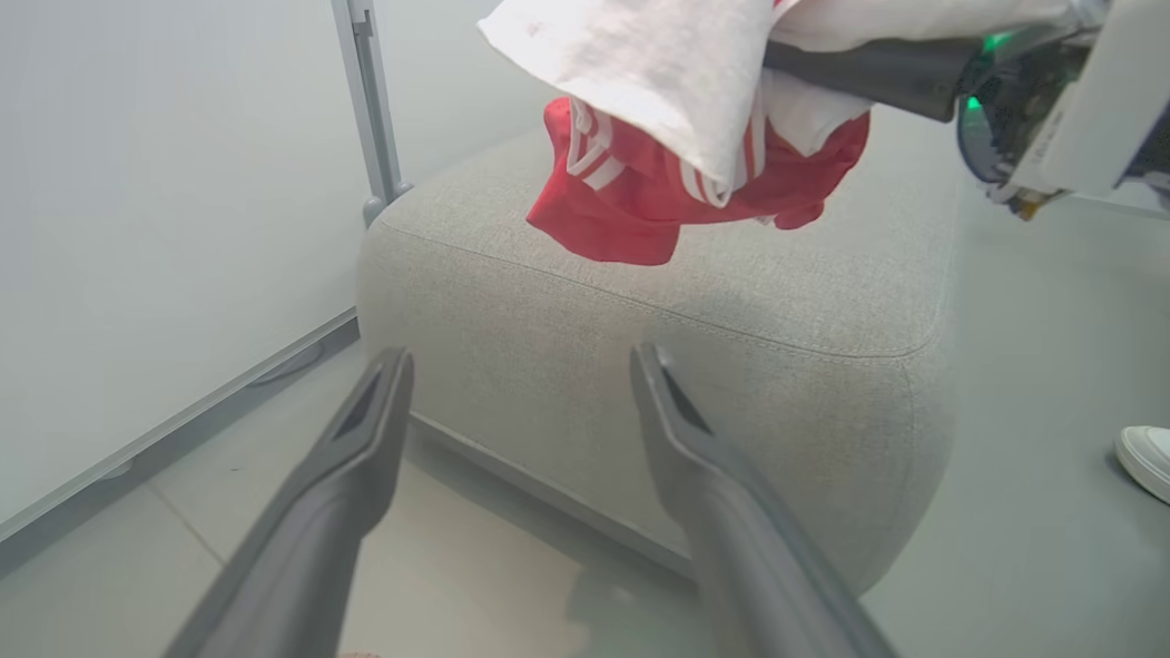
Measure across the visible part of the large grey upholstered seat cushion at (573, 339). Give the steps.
Actual size ≈ 50.5 cm
Endpoints: (363, 332), (946, 353)
Apparent size = √((946 - 363)² + (353 - 332)²) = 583 px
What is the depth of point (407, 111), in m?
0.868
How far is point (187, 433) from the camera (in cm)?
74.3
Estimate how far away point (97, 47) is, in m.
0.507
